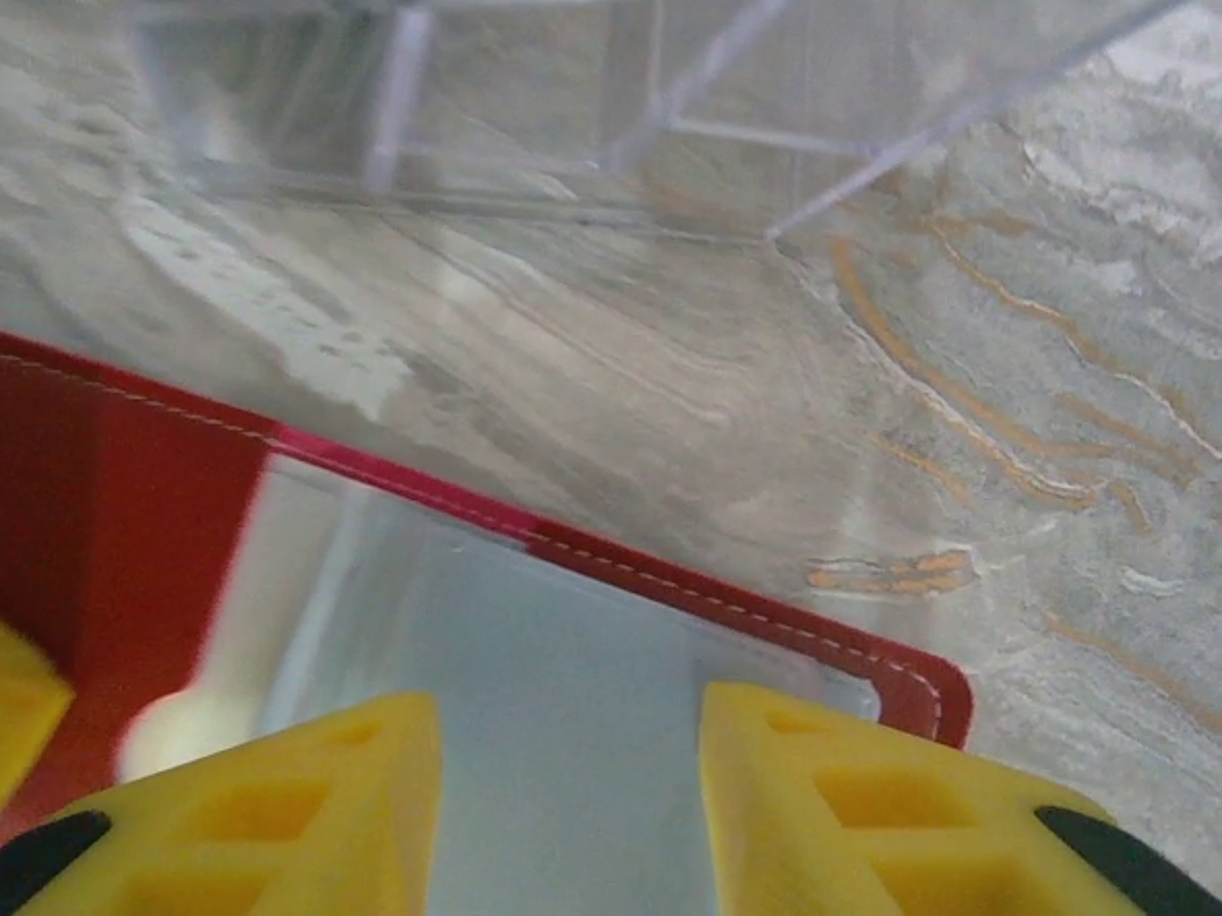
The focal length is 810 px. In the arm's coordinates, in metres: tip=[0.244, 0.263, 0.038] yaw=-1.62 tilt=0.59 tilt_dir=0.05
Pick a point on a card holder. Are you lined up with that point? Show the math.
Card holder: at (522, 646)
Where the gripper would land: (582, 688)
Gap right in the picture ~ -0.009 m
Gap up in the picture ~ 0.007 m
Picture right, in the arm's axes = (cos(yaw), sin(yaw)) = (cos(-1.62), sin(-1.62)) = (-0.049, -0.999)
Picture up, in the arm's axes = (-sin(yaw), cos(yaw)) = (0.999, -0.049)
Move = gap right * picture right + gap up * picture up = -0.009 * (-0.049, -0.999) + 0.007 * (0.999, -0.049) = (0.007, 0.009) m
New position = tip + move = (0.244, 0.263) + (0.007, 0.009) = (0.251, 0.272) m
Length of the move = sqrt(0.007**2 + 0.009**2) = 0.011 m
Lined up (within 0.02 m)? 0.011 < 0.02, so yes
